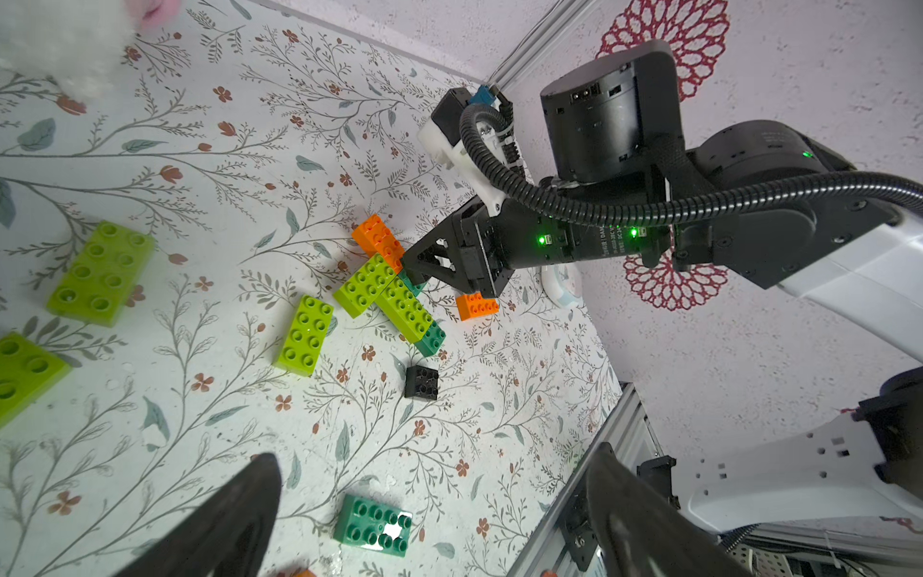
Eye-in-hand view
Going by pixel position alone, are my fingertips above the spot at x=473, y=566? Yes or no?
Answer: Yes.
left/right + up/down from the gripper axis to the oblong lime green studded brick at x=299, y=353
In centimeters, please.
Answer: Left by 12.1 centimeters, down by 8.9 centimeters.
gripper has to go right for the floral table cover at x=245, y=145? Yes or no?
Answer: No.
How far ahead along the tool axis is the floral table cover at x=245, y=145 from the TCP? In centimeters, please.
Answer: 29.5 centimeters.
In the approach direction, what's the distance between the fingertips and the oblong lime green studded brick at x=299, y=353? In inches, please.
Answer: 6.5 inches.
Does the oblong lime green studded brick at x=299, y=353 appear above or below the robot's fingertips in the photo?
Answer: Above.
